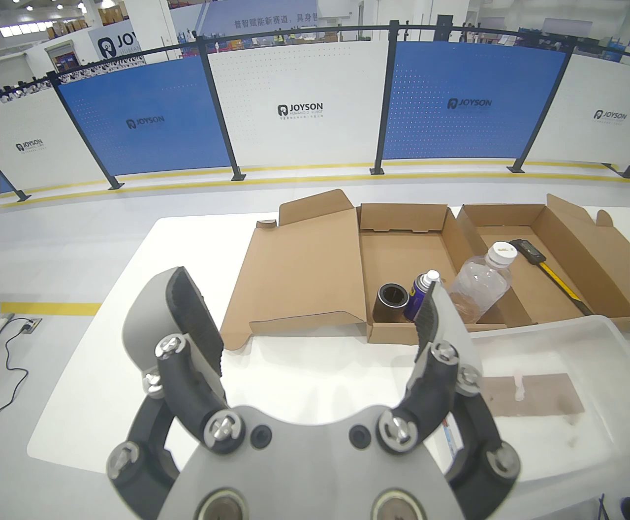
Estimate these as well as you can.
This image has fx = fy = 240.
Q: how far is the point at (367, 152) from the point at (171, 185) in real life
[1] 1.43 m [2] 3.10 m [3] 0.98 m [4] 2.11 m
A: 4
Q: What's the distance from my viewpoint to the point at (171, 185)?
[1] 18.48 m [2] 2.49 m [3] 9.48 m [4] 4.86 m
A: 2
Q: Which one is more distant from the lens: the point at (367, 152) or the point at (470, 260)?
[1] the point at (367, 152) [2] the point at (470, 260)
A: 1
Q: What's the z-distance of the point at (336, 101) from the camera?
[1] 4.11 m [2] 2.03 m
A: 2
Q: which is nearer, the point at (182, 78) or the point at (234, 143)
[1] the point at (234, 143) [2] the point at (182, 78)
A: 2
